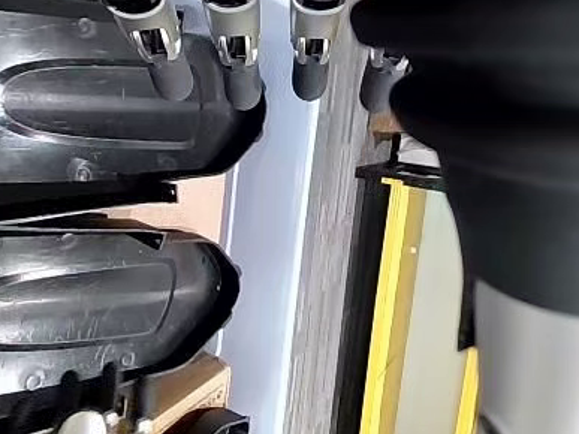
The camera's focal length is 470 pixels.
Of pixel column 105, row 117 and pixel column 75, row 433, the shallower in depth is pixel column 75, row 433.
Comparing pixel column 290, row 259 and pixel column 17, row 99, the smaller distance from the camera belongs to pixel column 17, row 99.
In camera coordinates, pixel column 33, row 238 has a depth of 284 millimetres.
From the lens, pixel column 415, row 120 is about 66 millimetres away.
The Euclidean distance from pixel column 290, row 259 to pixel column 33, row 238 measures 241 millimetres.
